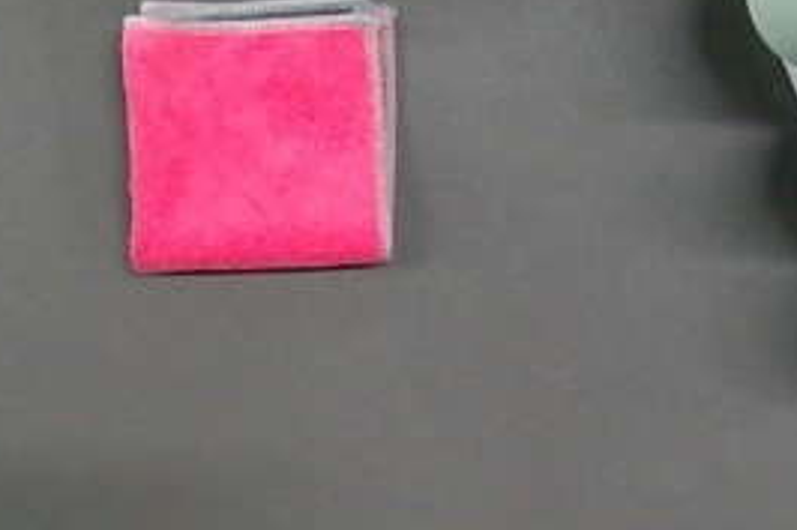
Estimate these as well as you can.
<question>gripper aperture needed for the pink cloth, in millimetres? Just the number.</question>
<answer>118</answer>
